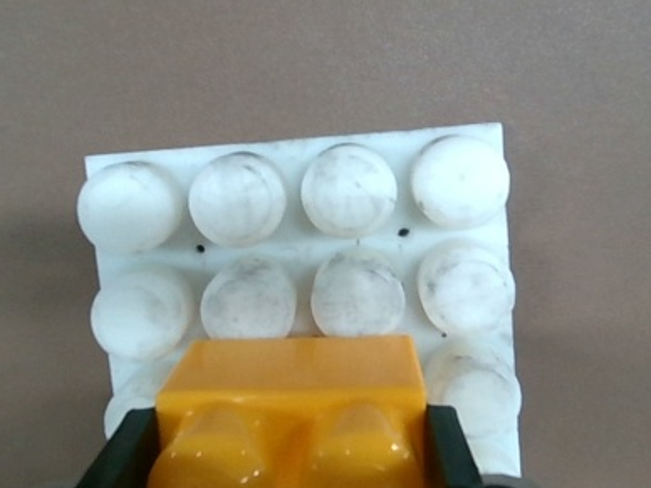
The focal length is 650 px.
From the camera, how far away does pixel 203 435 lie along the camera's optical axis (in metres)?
0.137

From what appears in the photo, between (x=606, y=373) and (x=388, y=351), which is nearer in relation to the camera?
(x=388, y=351)

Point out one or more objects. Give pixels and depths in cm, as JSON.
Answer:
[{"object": "yellow block", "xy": [291, 410], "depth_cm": 14.8}]

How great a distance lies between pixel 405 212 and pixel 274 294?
4.5cm

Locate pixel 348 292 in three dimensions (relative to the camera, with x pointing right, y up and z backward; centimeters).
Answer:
(0.6, -1.3, -18.7)

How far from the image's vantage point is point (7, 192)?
0.669 ft

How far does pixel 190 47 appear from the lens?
0.195 meters

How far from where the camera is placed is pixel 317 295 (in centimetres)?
18.9

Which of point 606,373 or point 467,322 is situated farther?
point 606,373

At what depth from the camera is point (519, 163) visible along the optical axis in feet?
0.653

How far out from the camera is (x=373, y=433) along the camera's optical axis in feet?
0.444

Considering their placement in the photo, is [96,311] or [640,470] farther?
[640,470]

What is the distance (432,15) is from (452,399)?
0.113 m

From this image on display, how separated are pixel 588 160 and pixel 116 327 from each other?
150 mm

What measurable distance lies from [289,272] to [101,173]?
6.1 centimetres

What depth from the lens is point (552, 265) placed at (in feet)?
0.671

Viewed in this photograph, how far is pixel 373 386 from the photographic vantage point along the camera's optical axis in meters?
0.151

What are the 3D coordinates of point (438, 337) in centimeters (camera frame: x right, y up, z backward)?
(3.4, -2.8, -19.7)
